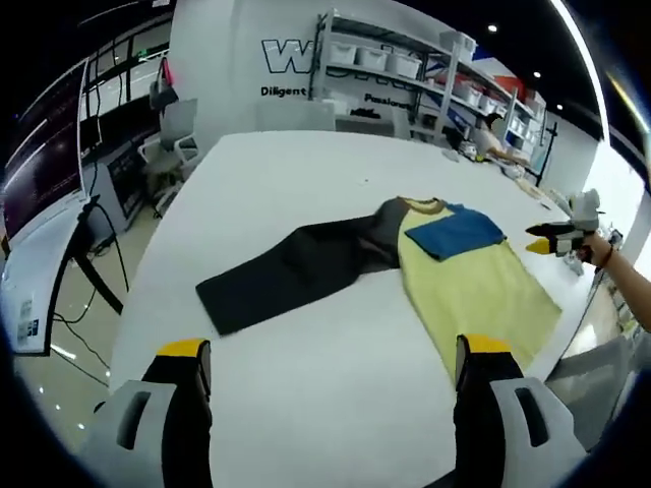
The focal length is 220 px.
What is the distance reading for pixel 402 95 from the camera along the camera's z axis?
235.4 cm

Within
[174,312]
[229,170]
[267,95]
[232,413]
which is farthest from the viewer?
[267,95]

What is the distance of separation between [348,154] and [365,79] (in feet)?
7.550

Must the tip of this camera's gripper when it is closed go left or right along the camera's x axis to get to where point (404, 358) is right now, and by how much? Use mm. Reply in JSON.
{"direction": "right", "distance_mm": 85}

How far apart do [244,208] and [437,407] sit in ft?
1.436

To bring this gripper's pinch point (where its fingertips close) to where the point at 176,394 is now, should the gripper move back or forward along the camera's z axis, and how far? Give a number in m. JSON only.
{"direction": "back", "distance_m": 0.076}

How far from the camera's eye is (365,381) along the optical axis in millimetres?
186

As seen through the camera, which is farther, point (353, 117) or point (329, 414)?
point (353, 117)

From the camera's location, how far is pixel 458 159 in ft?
3.084

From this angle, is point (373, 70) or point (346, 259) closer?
point (346, 259)

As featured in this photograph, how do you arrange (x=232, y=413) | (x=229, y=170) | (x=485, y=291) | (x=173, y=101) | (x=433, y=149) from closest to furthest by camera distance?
(x=232, y=413)
(x=485, y=291)
(x=229, y=170)
(x=433, y=149)
(x=173, y=101)

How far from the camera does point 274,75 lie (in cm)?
185.6

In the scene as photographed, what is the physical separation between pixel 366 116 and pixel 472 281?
218.1cm

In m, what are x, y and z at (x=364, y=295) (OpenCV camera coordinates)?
(0.044, 0.066, 0.271)

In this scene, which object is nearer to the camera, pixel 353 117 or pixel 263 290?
pixel 263 290

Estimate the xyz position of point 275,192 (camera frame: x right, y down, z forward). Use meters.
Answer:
(-0.119, -0.111, 0.447)

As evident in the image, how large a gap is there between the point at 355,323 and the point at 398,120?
2.079 metres

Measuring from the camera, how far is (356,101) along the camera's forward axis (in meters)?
2.018

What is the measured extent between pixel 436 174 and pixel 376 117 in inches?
66.57

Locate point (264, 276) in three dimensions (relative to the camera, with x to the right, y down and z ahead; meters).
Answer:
(-0.086, 0.042, 0.273)

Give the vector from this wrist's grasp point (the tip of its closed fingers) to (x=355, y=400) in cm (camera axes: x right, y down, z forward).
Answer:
(2.7, 10.2, 4.6)

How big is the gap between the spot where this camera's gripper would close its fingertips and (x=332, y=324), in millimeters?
118

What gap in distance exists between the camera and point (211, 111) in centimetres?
181.6

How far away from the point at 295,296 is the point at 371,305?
0.096 m

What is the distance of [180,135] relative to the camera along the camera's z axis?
4.657 feet

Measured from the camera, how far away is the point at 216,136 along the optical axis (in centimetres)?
206.2

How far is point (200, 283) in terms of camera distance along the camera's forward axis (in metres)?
0.248
